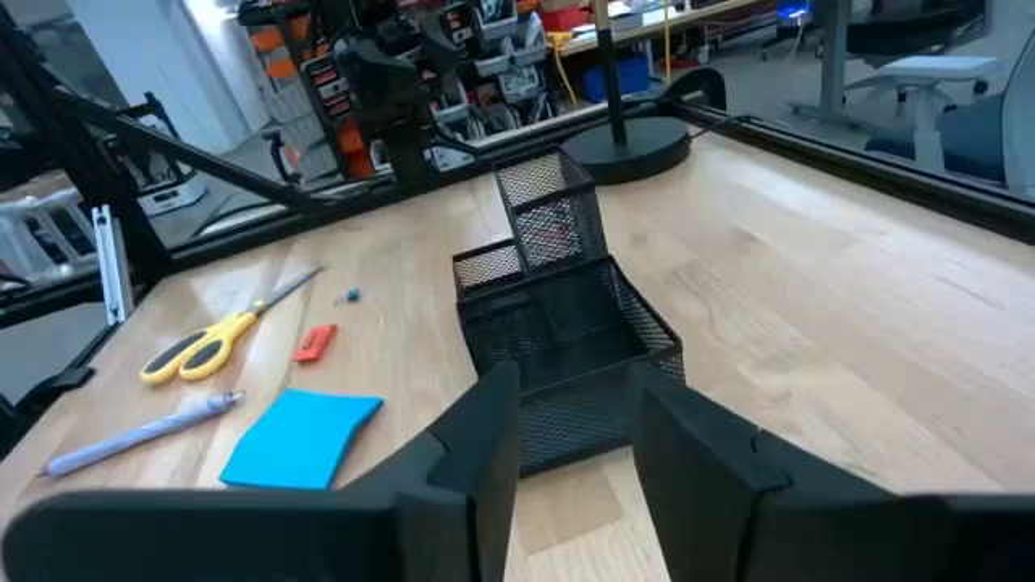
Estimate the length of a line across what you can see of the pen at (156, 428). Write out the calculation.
Actual span ≈ 15.1 cm
Endpoints: (37, 475), (243, 394)
Span in pixels = √((243 - 37)² + (475 - 394)²) = 221 px
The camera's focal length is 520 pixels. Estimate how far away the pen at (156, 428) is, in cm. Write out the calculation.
Depth = focal length · actual span / span in pixels = 520 · 15.1 / 221 = 35.5 cm
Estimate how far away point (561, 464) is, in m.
0.263
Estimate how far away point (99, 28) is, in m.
4.582
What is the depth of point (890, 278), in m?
0.322
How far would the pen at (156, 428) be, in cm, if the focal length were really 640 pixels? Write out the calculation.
Depth = focal length · actual span / span in pixels = 640 · 15.1 / 221 = 43.7 cm
